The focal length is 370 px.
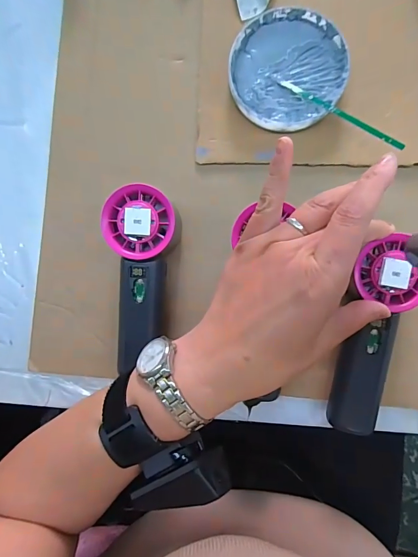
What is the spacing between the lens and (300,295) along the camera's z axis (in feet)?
0.672

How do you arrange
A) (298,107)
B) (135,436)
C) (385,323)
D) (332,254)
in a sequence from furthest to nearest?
(298,107) > (385,323) > (135,436) > (332,254)

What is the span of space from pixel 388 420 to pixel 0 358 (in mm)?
352

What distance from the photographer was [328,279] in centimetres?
20.2

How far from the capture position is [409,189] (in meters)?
0.318

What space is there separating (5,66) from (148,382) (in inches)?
13.28

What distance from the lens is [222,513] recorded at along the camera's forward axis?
1.021ft

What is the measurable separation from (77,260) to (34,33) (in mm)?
225

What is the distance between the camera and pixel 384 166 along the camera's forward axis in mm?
218

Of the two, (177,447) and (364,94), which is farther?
(364,94)

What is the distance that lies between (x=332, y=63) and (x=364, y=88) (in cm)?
3.9

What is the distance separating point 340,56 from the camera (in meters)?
0.317

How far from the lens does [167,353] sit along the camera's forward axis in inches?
9.06

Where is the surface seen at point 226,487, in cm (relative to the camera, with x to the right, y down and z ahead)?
(1.1, 13.5, 23.8)

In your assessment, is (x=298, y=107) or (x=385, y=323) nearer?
(x=385, y=323)

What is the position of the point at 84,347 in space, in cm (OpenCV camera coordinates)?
(-11.4, 6.4, 33.6)

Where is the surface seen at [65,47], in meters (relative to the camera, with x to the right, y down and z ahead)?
(-0.133, -0.214, 0.339)

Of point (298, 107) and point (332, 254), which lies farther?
point (298, 107)

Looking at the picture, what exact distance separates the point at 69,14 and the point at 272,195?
0.917 ft

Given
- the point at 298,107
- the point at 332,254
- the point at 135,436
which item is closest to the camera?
the point at 332,254

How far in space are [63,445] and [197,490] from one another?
0.100 metres

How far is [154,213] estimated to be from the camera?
0.280 m

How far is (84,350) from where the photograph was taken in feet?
1.101
